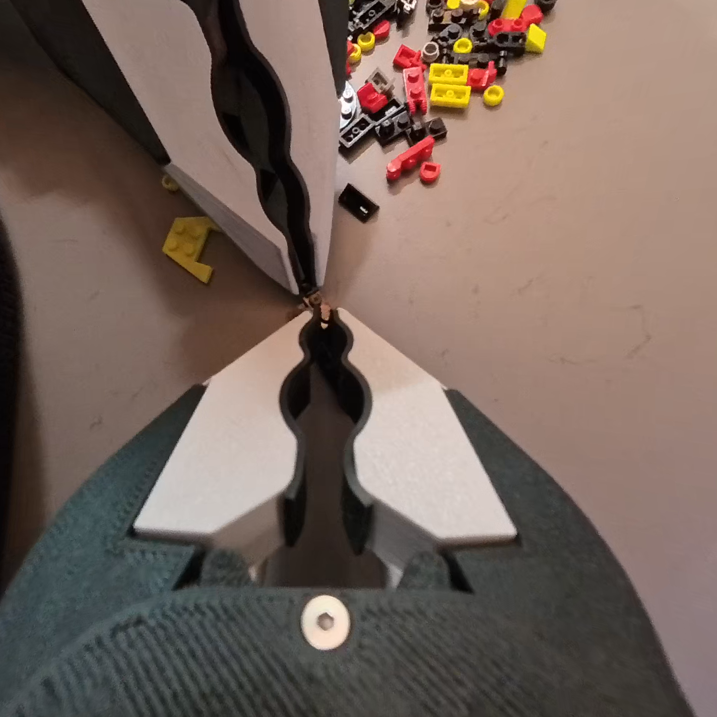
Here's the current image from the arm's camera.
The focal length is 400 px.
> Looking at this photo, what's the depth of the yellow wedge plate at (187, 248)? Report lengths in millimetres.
165 millimetres
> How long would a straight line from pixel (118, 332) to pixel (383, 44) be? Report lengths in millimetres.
177 millimetres
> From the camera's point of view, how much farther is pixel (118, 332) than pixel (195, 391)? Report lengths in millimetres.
74 millimetres
